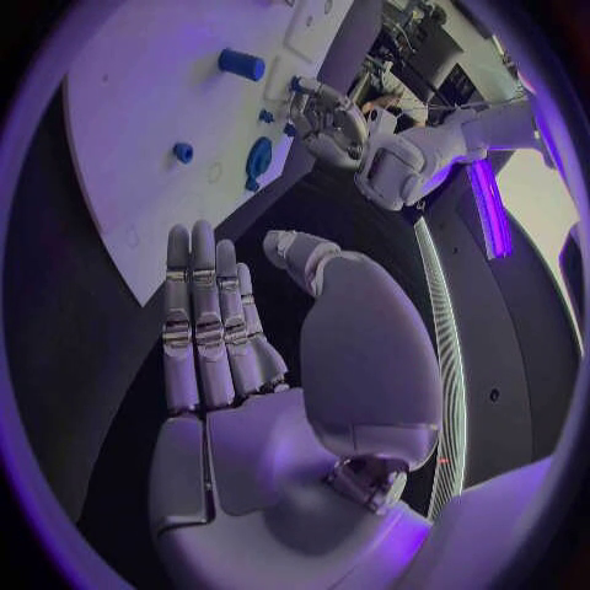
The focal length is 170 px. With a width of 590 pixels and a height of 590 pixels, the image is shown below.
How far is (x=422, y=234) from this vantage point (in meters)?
2.078

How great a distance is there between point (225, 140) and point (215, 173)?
1.42 inches

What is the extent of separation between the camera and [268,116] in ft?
0.593

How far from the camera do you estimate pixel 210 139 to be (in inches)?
5.14

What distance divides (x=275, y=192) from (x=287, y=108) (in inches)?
9.57

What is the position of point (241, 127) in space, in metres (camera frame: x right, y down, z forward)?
(-0.060, -0.166, 0.163)

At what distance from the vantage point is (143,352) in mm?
200

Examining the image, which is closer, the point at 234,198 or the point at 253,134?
the point at 253,134

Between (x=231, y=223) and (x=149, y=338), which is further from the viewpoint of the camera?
(x=231, y=223)

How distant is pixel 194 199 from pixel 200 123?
77 millimetres

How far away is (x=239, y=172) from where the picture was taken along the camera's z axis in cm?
22.4

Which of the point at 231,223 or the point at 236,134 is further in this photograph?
the point at 231,223

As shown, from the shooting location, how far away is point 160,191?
11.0 cm

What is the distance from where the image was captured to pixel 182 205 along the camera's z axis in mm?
152

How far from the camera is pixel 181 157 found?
96 millimetres

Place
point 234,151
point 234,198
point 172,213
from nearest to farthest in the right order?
point 172,213 → point 234,151 → point 234,198

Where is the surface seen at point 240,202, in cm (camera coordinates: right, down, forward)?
(-9.1, -13.6, 28.3)

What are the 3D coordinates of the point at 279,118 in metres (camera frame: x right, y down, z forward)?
(-0.017, -0.240, 0.224)

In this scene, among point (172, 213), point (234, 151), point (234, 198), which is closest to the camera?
point (172, 213)

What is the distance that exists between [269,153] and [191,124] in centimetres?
17.3

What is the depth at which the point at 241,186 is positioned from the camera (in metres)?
0.255

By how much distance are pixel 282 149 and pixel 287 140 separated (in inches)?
0.75
